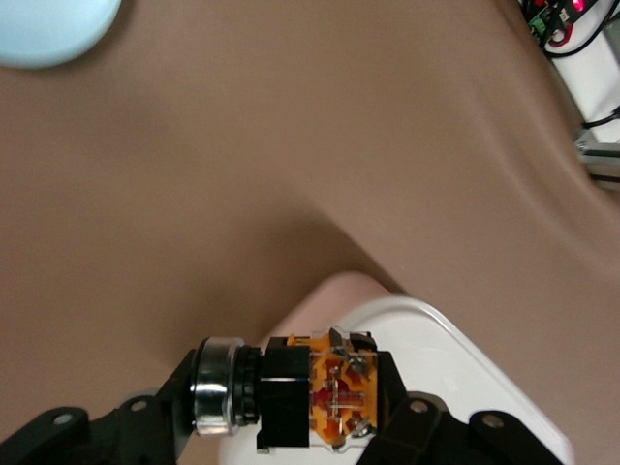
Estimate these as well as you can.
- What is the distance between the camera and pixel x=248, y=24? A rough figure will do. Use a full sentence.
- The distance between the camera and pixel x=248, y=24 comes out to 36 centimeters.
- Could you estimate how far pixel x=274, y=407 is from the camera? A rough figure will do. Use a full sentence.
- The depth of pixel x=274, y=407 is 13 centimeters.
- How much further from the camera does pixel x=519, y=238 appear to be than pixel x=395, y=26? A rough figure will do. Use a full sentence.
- The camera's distance to pixel x=519, y=238 is greater than its distance to pixel x=395, y=26 by 9 centimeters.
